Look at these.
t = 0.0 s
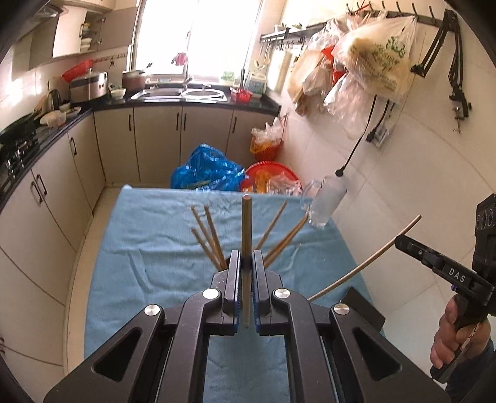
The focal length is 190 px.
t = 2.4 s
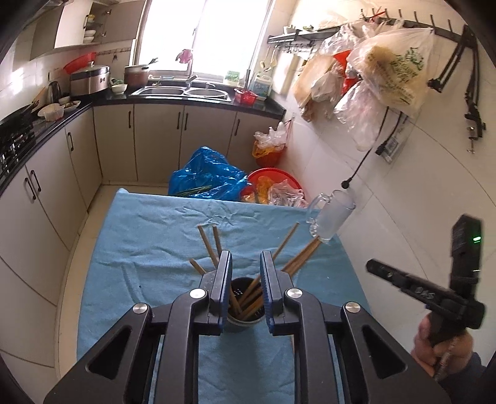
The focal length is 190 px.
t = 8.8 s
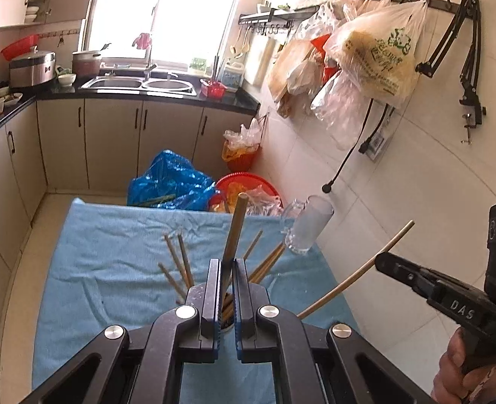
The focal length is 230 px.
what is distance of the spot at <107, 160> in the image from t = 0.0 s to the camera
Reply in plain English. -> Somewhere near 126.4 centimetres.
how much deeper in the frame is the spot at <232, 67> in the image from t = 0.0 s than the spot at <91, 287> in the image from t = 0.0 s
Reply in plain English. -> The spot at <232, 67> in the image from t = 0.0 s is 120.3 centimetres farther back.
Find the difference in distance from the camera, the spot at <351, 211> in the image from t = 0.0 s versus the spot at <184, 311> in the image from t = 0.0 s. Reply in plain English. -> Depth difference is 62.5 centimetres.
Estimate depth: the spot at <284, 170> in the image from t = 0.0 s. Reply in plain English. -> It's 102.0 centimetres away.
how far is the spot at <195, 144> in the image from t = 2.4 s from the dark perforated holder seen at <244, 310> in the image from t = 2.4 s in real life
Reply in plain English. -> Around 128.6 centimetres, point to point.
